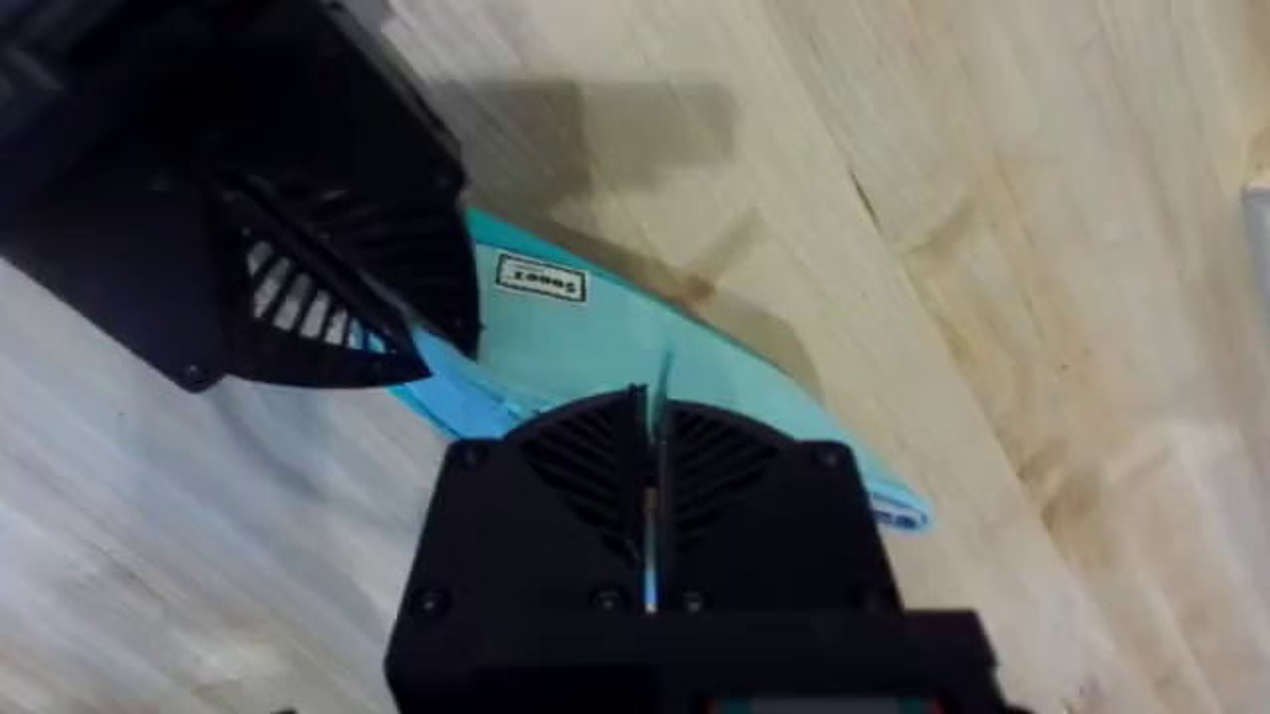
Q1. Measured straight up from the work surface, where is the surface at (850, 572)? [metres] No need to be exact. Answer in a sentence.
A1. Its height is 0.21 metres.

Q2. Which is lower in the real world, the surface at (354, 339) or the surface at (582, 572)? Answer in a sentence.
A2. The surface at (354, 339) is lower.

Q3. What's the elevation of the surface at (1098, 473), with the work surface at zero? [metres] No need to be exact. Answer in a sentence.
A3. It's 0.00 metres up.

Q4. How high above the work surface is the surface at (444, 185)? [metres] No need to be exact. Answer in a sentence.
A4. It's 0.11 metres up.

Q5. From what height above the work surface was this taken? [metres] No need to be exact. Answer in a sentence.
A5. It's 0.29 metres up.

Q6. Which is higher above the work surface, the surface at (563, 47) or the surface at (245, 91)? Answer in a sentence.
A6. It's the surface at (245, 91).

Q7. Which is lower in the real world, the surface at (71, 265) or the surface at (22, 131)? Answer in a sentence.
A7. The surface at (71, 265) is lower.

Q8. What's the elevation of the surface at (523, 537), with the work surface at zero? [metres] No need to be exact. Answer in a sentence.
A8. It's 0.19 metres up.

